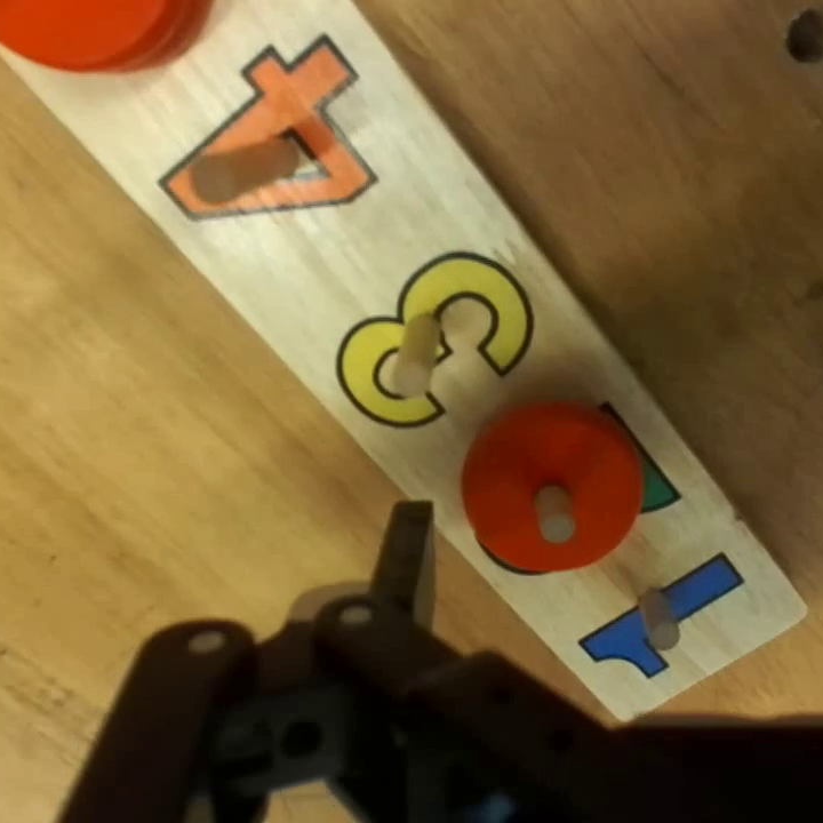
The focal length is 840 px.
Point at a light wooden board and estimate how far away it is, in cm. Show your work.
Pixel: (317, 268)
Opposite edges: (301, 381), (500, 197)
Apparent size = √((500 - 301)² + (381 - 197)²) = 271 px
Physical size ≈ 5.7 cm
Depth = focal length × physical size / apparent size = 840 × 5.7 / 271 = 17.7 cm
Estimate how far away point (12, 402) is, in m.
0.18
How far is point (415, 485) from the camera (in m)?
0.19
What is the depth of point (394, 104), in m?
0.16
